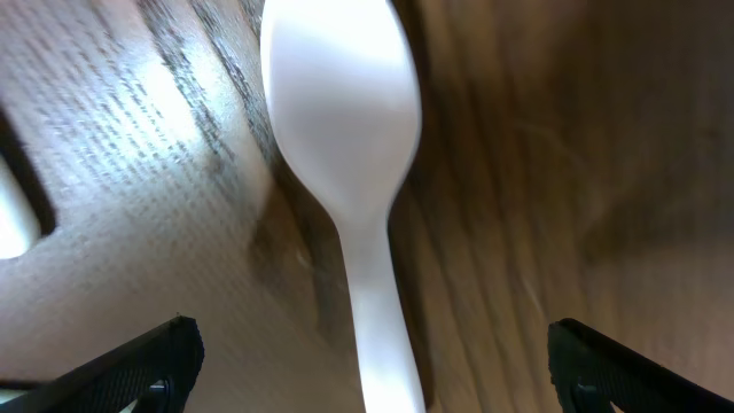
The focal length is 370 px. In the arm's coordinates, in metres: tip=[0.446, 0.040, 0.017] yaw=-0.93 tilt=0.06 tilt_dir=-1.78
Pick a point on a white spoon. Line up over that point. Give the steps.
White spoon: pixel (342, 95)
Going straight down, the gripper lands at: (363, 281)
Error right in the picture ≈ -0.004 m
Error up in the picture ≈ 0.057 m
Picture right, in the arm's axes = (cos(yaw), sin(yaw)) = (cos(-0.93), sin(-0.93)) = (0.598, -0.802)
Picture up, in the arm's axes = (-sin(yaw), cos(yaw)) = (0.802, 0.598)
Move = error right × picture right + error up × picture up = -0.004 × (0.598, -0.802) + 0.057 × (0.802, 0.598) = (0.043, 0.037) m
Target = tip + move = (0.446, 0.040) + (0.043, 0.037) = (0.489, 0.077) m
Distance to move = √(0.043² + 0.037²) = 0.057 m
Lined up already (within 0.02 m)? 0.057 ≥ 0.02, so no
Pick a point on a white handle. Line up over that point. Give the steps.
White handle: pixel (388, 373)
Going straight down, the gripper lands at: (363, 281)
Error right in the picture ≈ 0.009 m
Error up in the picture ≈ -0.039 m
Picture right, in the arm's axes = (cos(yaw), sin(yaw)) = (cos(-0.93), sin(-0.93)) = (0.598, -0.802)
Picture up, in the arm's axes = (-sin(yaw), cos(yaw)) = (0.802, 0.598)
Move = error right × picture right + error up × picture up = 0.009 × (0.598, -0.802) + (-0.039) × (0.802, 0.598) = (-0.026, -0.031) m
Target = tip + move = (0.446, 0.040) + (-0.026, -0.031) = (0.420, 0.009) m
Distance to move = √((-0.026)² + (-0.031)²) = 0.040 m
Lined up already (within 0.02 m)? 0.040 ≥ 0.02, so no
